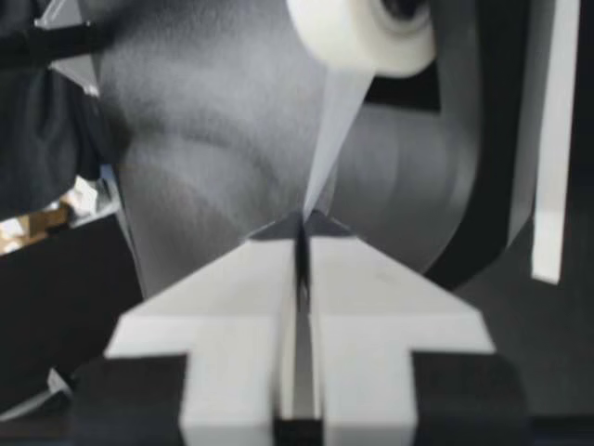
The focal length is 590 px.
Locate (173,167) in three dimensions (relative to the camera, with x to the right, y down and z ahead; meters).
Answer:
(-0.073, -0.039, 0.358)

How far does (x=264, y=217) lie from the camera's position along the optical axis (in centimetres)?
30.3

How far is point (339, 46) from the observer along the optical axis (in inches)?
5.91

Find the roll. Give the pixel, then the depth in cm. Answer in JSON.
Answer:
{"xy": [362, 32], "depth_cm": 14.4}

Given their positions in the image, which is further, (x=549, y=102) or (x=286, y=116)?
(x=286, y=116)

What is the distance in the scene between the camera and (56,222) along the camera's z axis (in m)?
2.161

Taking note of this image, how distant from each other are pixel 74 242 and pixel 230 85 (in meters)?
1.702

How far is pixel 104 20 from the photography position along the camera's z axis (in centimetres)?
35.6

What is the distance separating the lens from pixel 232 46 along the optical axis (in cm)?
27.1

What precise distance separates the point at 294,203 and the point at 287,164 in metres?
0.019

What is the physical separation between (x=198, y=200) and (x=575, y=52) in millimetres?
232

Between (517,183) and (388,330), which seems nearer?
(388,330)

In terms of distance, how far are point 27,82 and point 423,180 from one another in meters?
0.616

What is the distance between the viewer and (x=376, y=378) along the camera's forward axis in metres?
0.059

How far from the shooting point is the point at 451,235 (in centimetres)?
16.0

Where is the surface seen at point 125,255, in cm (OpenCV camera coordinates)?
(-54.1, 7.8, 189.9)

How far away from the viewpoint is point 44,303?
1738 mm

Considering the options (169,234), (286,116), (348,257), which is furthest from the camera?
(169,234)
